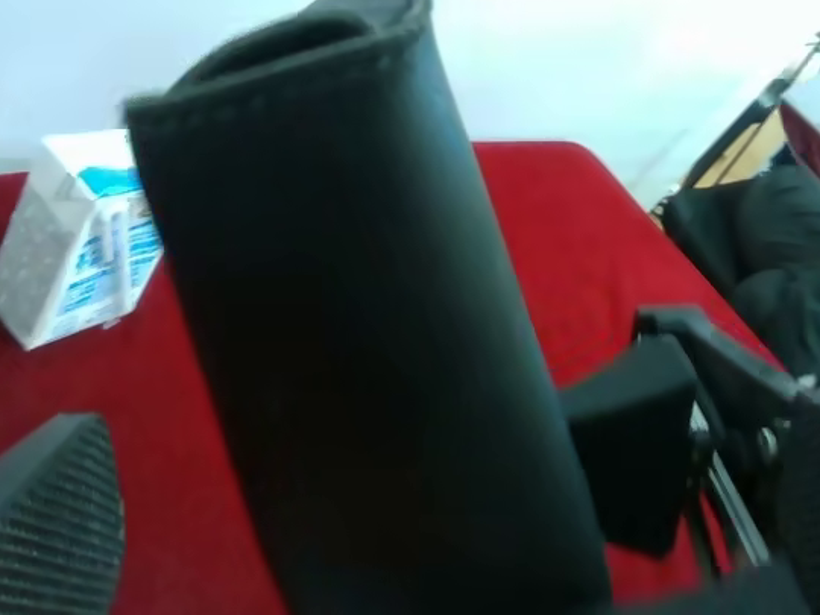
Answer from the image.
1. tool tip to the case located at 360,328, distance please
1.0 inches
